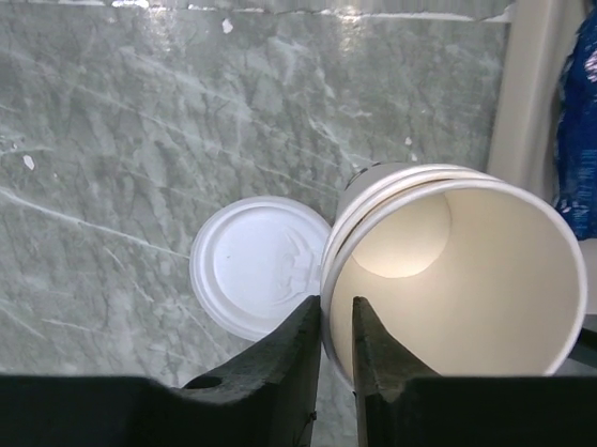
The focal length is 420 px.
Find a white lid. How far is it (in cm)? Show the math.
Pixel: (258, 250)
Edge pixels: (201, 305), (317, 214)
Apparent span = √((317 − 201)² + (305 − 214)²) = 147 px
Real span ≈ 9.3 cm
Depth = focal length × real span ÷ apparent span = 420 × 9.3 ÷ 147 = 26.6 cm
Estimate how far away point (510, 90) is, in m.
0.249
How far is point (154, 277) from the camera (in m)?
0.277
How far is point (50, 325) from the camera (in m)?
0.283
